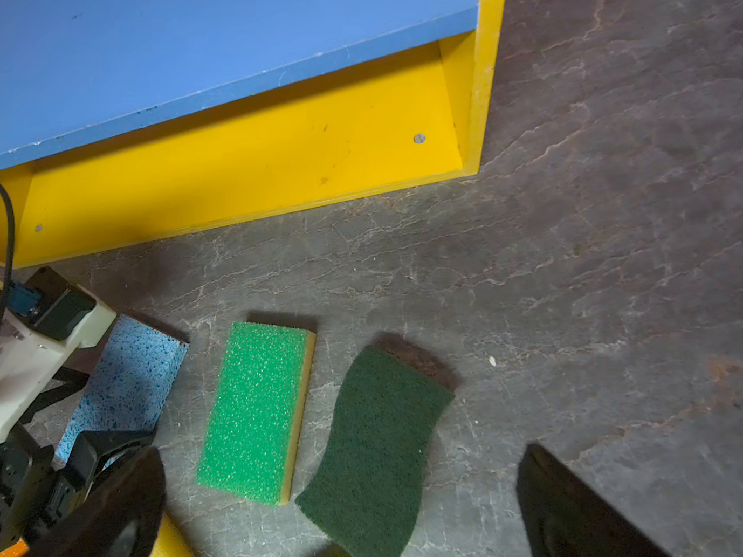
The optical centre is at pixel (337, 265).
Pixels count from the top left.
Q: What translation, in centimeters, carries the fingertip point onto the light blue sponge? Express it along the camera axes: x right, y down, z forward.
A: (-16.7, 2.6, 22.4)
